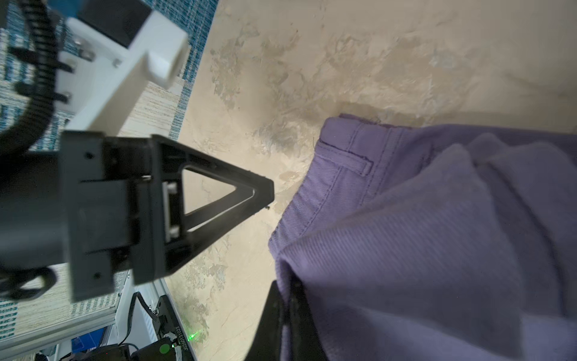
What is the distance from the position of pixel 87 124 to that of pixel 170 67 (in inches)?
2.11

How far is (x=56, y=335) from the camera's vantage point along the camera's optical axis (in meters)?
0.505

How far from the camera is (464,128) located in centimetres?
14.6

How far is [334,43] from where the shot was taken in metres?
0.222

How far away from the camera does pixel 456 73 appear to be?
155 millimetres

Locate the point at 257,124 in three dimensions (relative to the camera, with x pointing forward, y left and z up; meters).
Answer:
(0.288, 0.039, 0.072)

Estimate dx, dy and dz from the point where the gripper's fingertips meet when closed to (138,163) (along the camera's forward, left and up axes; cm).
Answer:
(1.2, 7.8, 5.8)

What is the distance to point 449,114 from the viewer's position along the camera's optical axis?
6.13 inches

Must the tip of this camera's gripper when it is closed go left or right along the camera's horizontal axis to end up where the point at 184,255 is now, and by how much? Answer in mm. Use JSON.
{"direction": "left", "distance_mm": 57}

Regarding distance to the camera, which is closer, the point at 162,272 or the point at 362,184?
the point at 162,272

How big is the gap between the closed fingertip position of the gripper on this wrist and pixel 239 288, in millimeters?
223

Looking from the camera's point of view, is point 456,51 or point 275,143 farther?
point 275,143

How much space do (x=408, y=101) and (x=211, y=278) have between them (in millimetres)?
345

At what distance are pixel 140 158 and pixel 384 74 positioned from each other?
0.667 feet

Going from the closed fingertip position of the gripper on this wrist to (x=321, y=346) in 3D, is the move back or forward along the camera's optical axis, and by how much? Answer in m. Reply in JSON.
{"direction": "back", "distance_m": 0.035}

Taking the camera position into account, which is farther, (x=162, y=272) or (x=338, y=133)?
(x=338, y=133)

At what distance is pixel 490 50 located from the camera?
144mm

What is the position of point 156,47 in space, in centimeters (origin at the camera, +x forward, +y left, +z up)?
(12.0, 7.6, 7.2)

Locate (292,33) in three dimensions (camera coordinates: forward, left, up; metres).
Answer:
(0.261, -0.009, 0.175)

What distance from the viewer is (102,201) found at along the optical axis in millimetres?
90

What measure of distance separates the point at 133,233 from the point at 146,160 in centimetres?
3.6

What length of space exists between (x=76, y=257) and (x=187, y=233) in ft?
0.148

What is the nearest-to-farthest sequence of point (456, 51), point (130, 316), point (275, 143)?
point (456, 51), point (275, 143), point (130, 316)

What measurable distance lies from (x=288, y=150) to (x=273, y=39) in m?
0.153

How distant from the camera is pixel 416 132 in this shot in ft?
0.528

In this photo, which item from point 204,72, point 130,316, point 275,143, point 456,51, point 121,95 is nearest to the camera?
point 121,95

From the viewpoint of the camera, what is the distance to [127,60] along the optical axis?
11.2 centimetres
